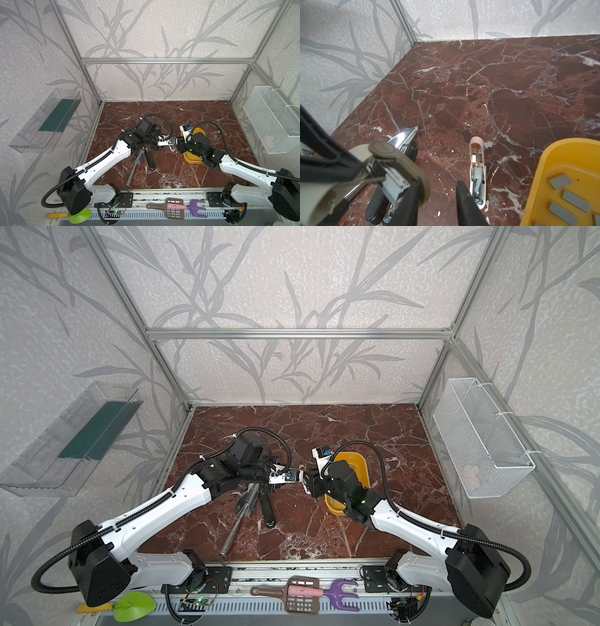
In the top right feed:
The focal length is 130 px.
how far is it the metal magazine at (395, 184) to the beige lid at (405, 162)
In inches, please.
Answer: 0.7 inches
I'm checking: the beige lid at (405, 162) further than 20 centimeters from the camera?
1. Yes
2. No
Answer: 2
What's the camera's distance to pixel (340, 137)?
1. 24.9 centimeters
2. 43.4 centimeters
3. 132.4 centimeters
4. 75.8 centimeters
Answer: 2
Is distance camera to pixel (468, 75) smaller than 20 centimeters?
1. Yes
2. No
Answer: 2
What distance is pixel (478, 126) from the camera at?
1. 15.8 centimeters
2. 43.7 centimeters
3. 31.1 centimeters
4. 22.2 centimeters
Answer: 3
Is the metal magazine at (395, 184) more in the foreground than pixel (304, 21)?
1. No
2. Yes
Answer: 2
